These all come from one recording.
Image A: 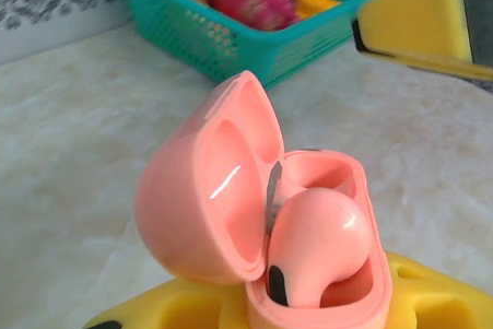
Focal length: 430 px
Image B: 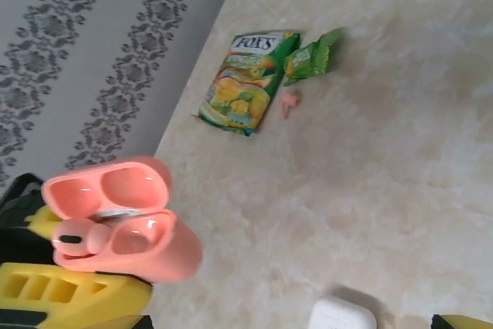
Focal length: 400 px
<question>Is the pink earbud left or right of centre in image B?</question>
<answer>left</answer>
